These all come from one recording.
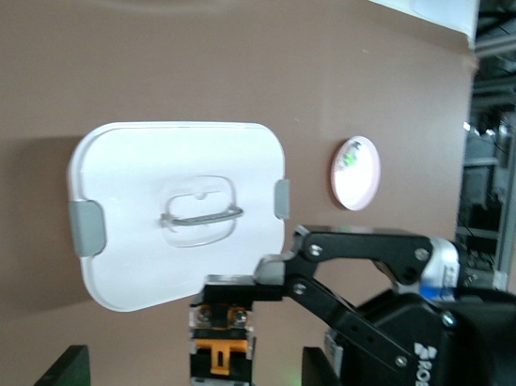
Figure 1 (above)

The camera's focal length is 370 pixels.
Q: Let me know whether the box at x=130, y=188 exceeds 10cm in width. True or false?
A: True
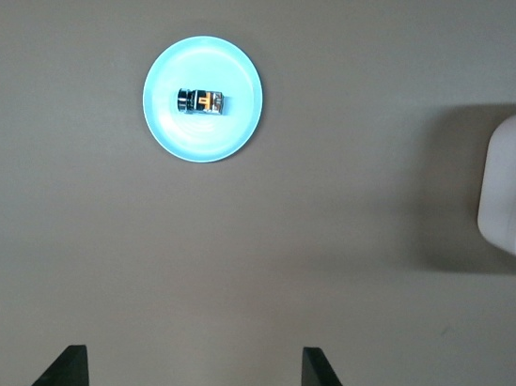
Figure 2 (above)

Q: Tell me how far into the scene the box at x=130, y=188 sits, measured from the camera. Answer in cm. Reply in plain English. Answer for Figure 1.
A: Around 44.6cm.
